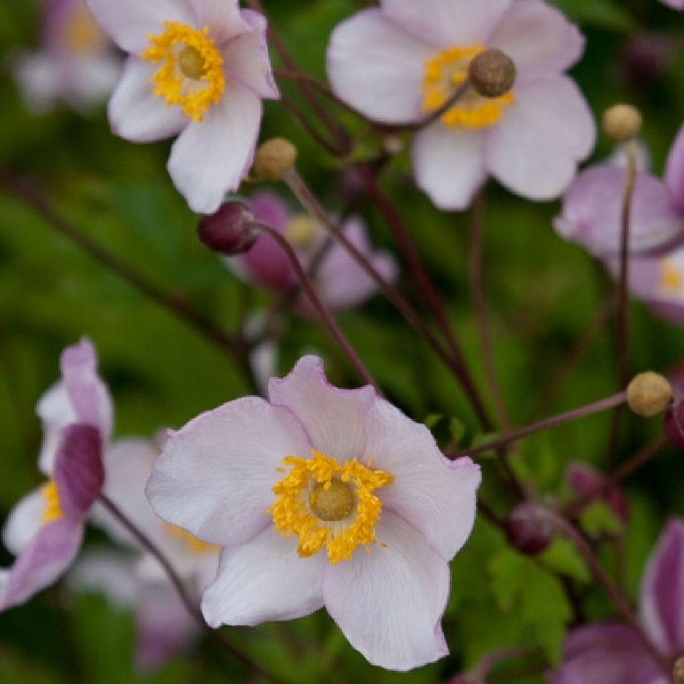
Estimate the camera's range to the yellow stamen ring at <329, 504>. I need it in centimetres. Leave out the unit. 30.5
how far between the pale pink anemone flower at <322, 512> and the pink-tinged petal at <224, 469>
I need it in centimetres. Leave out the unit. 1.8
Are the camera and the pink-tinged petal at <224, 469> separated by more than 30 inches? no
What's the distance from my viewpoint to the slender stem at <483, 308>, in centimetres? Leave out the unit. 36.2
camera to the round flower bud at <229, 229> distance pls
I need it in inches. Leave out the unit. 12.2
